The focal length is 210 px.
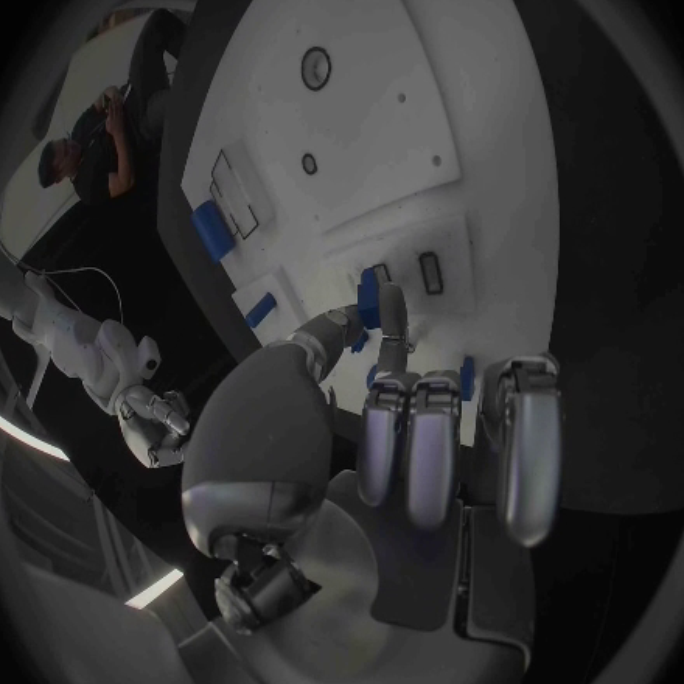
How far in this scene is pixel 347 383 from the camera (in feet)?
0.965

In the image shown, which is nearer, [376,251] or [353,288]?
[376,251]

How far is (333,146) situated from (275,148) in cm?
6.0

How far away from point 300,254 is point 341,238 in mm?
53

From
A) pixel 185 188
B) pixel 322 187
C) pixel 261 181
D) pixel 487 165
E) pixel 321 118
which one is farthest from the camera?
pixel 185 188

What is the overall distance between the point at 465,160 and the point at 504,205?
0.028 m

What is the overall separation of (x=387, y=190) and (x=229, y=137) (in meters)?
0.169

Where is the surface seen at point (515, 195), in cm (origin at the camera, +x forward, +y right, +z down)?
(7.5, 8.7, -6.2)

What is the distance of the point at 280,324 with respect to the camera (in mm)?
271

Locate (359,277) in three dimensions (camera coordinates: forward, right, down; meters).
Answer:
(0.160, 0.014, -0.040)

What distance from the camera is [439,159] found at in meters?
0.084

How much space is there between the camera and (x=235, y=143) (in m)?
0.144

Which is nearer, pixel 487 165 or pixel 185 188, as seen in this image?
pixel 487 165

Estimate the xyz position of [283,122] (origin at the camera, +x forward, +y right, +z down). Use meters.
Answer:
(0.118, -0.043, -0.126)

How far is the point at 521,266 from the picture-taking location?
0.092m

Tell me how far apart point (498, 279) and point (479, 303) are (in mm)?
20

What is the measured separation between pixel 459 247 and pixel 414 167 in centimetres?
4.4

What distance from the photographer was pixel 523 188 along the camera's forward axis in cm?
7.1

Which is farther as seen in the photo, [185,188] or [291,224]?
[185,188]

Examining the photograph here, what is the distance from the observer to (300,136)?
0.116 metres

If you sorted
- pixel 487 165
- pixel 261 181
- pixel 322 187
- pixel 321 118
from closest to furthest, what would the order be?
pixel 487 165, pixel 321 118, pixel 322 187, pixel 261 181

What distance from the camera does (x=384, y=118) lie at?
86 millimetres

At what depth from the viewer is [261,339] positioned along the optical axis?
340mm
